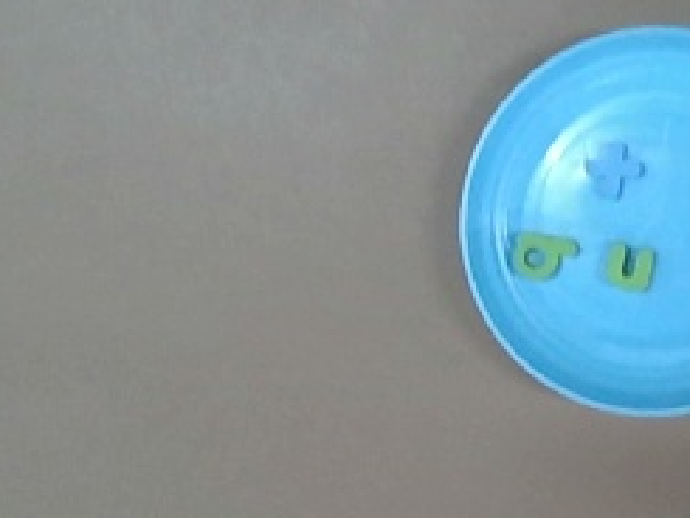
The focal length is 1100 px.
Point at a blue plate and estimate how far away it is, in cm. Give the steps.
Pixel: (654, 218)
Edge pixels: (654, 29), (654, 415)
Apparent span = 415 - 29 = 386 px
Physical span ≈ 19.9 cm
Distance from the camera = focal length × physical span / apparent span = 1100 × 19.9 / 386 = 56.7 cm
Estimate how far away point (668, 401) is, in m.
0.581
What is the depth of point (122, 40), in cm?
59.5
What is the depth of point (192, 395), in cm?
62.5
